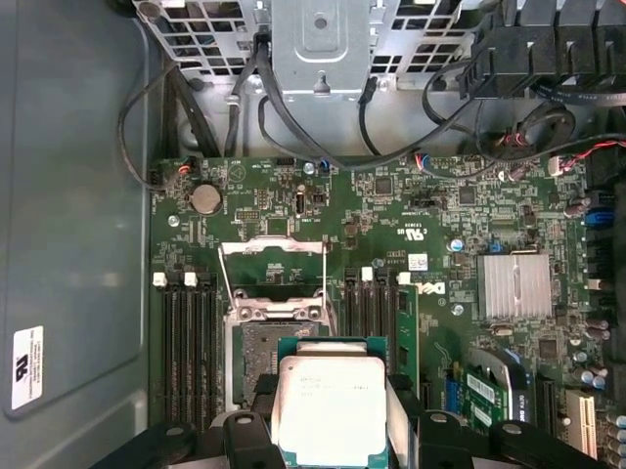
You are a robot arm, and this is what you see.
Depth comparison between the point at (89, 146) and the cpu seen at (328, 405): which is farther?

The point at (89, 146).

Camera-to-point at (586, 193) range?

0.265 m.

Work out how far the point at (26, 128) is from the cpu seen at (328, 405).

0.166 m.

